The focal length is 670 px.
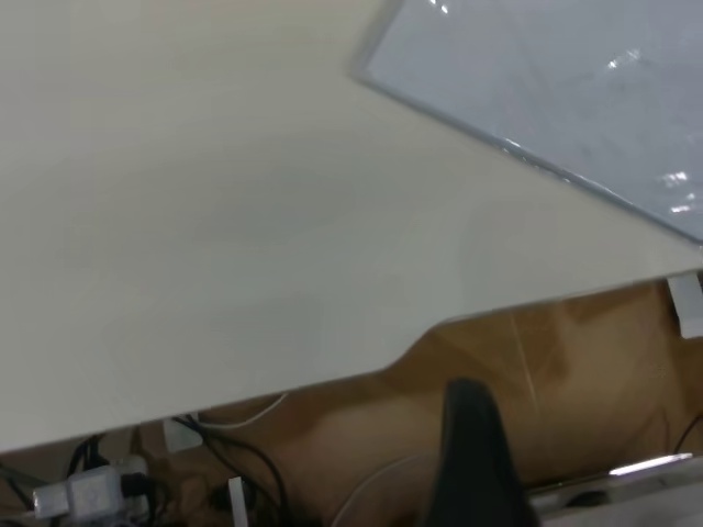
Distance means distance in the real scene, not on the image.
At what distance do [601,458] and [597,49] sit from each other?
2.951 feet

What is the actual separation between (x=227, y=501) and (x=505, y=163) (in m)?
0.896

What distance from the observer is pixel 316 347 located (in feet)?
1.506

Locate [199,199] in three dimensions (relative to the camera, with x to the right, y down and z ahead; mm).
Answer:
(-113, -51, 476)

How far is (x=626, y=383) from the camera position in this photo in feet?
4.084

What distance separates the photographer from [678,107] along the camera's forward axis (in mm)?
511

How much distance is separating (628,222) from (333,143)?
0.731 feet

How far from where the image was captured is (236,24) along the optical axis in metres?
0.505

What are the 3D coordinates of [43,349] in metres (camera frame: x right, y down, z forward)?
(-0.208, 0.052, 0.447)

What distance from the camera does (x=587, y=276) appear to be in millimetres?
483

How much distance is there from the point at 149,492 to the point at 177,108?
0.850m

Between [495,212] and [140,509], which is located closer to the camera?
[495,212]

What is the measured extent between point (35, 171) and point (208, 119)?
0.405ft

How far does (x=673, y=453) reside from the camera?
1.226m

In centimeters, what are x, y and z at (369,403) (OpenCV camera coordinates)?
(1.9, 24.1, 122.5)

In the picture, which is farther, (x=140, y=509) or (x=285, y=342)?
(x=140, y=509)

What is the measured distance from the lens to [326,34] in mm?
508

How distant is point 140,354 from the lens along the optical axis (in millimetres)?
451

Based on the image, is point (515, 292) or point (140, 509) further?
point (140, 509)

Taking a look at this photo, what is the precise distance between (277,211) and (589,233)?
22.6 centimetres

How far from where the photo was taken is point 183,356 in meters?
0.452
